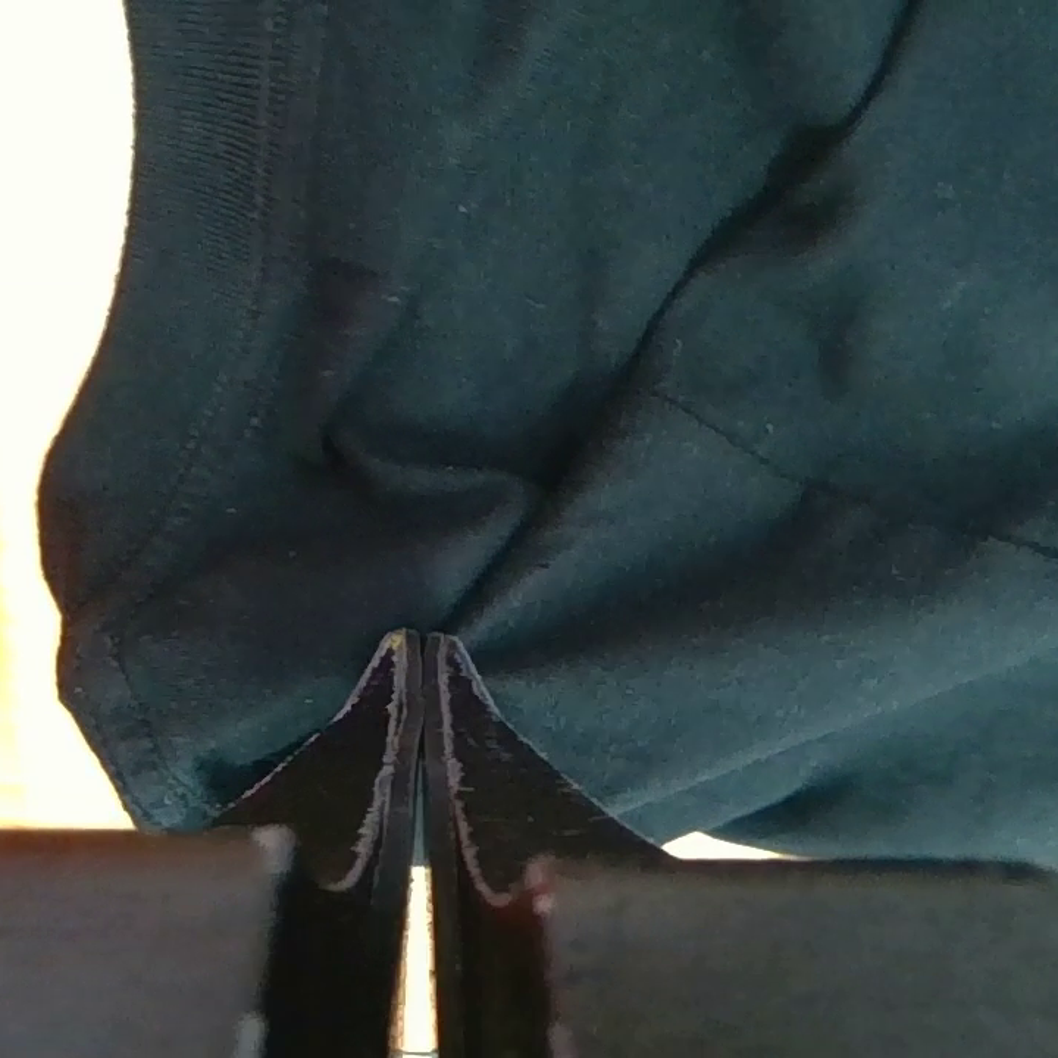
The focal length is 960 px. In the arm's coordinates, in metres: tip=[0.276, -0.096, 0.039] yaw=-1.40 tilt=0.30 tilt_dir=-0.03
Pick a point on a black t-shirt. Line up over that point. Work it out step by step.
Black t-shirt: pixel (725, 350)
Where the gripper would land: (417, 590)
Error right in the picture ≈ 0.049 m
Error up in the picture ≈ 0.039 m
Picture right, in the arm's axes = (cos(yaw), sin(yaw)) = (cos(-1.40), sin(-1.40)) = (0.170, -0.985)
Picture up, in the arm's axes = (-sin(yaw), cos(yaw)) = (0.985, 0.170)
Move = error right · picture right + error up · picture up = 0.049 · (0.170, -0.985) + 0.039 · (0.985, 0.170) = (0.047, -0.042) m
Goal = tip + move = (0.276, -0.096) + (0.047, -0.042) = (0.323, -0.138) m
Length of the move = √(0.047² + (-0.042)²) = 0.063 m
Lined up before moving (within 0.02 m)? 0.063 ≥ 0.02, so no
